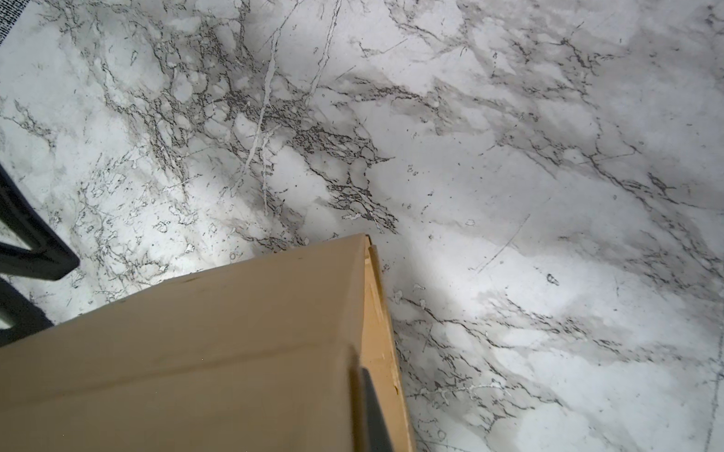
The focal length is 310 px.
Which is closer: pixel (58,276), pixel (461,35)?
Answer:
pixel (58,276)
Roughly how far is pixel (555,130) from pixel (58,276) in the actual scene, in millimeters? Leave out the unit.
Answer:
311
For pixel (192,32) and pixel (302,427), whose distance to the camera is larger?
Answer:
pixel (192,32)
Give me the range from the camera to pixel (555,130). [millimeters] Leave out the unit.
Answer:
235
Which is nearer in depth, pixel (55,241) or pixel (711,214)?
Answer:
pixel (55,241)
Can you estimate how far pixel (192,32) is from pixel (461,35), in millimeters? Leave out the unit.
Answer:
276
I want to know how far pixel (55,241) is from pixel (711,214). [millimeters] Leave out the unit.
Answer:
377
